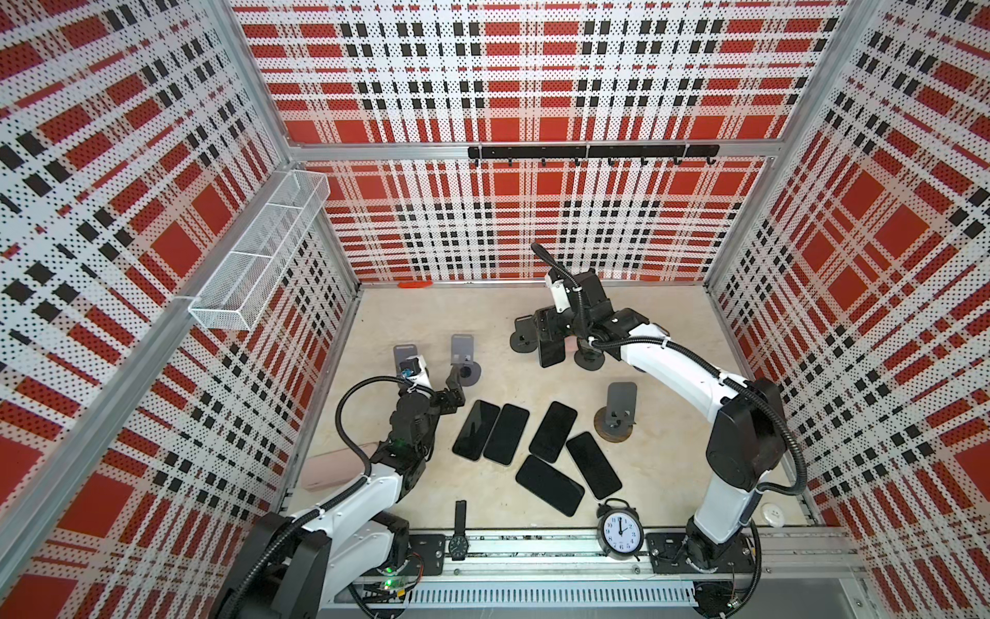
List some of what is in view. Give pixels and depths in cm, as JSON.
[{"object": "white round puck", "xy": [771, 512], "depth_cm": 79.3}, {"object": "black alarm clock", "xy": [619, 530], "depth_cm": 75.6}, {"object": "black hook rail", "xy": [509, 153], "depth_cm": 90.4}, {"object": "black wristwatch", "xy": [459, 543], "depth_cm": 76.0}, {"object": "white wire basket", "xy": [234, 295], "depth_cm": 69.5}, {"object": "wooden base phone stand", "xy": [615, 422], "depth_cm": 87.1}]
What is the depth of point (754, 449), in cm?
47.3
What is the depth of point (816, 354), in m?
0.843
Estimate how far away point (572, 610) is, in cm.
69.5
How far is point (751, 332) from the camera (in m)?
1.080
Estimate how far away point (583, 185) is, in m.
1.019
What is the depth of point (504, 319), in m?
1.132
